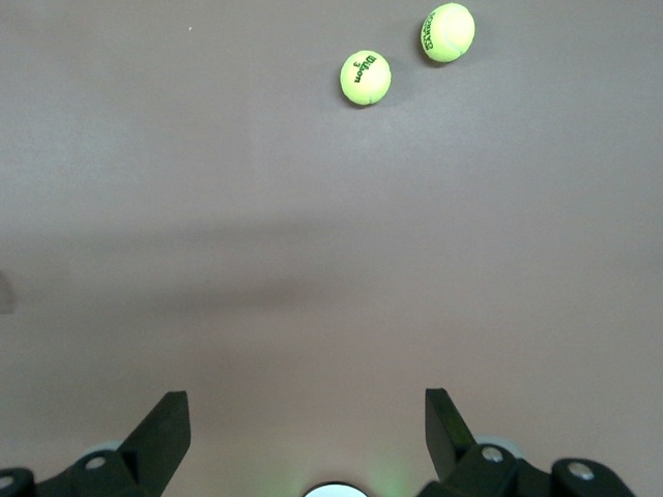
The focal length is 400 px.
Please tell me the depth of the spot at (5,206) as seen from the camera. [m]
Roughly 0.622 metres.
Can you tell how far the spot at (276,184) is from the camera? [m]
The camera is 0.608 metres from the spot at (276,184).
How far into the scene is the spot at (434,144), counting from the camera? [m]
I'd say 0.590 metres.
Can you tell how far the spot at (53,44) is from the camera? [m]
I'd estimate 0.569 metres.
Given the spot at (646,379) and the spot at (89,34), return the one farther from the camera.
The spot at (646,379) is farther.
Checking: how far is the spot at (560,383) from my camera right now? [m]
0.670 metres, roughly.
